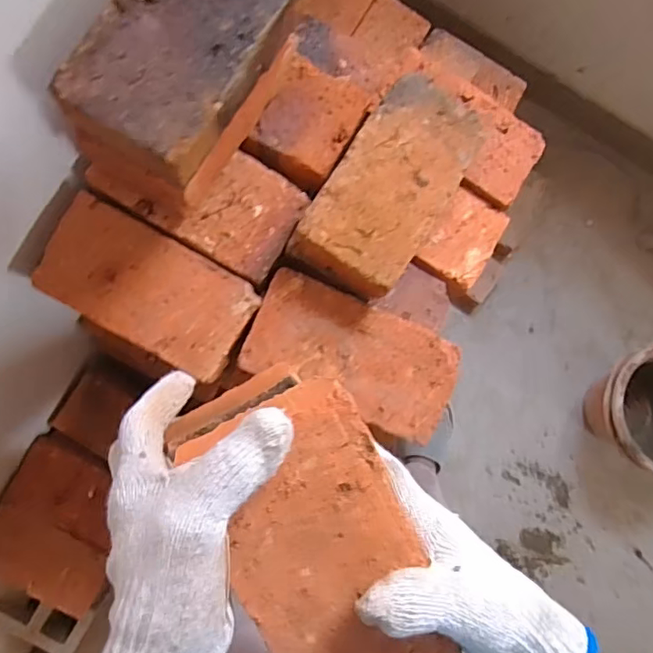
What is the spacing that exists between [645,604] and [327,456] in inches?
47.48

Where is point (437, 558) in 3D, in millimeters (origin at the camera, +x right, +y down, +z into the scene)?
(64, 134, 320)

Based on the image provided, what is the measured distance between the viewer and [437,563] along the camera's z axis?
0.318 metres

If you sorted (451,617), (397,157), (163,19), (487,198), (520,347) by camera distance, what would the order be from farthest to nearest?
(520,347)
(487,198)
(397,157)
(163,19)
(451,617)

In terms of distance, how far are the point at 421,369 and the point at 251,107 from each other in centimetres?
28.5

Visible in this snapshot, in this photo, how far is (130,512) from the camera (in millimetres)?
273

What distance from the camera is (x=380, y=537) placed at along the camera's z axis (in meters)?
0.300

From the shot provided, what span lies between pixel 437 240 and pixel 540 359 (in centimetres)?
70.4

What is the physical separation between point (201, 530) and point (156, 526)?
25 millimetres

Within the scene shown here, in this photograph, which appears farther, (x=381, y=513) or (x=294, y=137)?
(x=294, y=137)

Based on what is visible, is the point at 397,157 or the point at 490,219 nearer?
the point at 397,157

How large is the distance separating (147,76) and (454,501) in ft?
3.229

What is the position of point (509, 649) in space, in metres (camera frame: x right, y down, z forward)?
(0.097, 0.172, 0.296)

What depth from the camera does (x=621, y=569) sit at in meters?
1.159

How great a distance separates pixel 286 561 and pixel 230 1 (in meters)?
0.364

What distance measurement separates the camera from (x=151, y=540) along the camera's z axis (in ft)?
0.839

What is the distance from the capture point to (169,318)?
0.498m

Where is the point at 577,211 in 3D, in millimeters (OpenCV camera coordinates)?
(550, -252, 1222)

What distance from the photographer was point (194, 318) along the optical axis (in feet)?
1.639

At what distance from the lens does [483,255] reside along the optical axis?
1.952ft

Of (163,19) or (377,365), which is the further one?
(377,365)

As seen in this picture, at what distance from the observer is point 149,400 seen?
13.13 inches

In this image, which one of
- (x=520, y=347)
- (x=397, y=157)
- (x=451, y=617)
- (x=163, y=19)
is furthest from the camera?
(x=520, y=347)
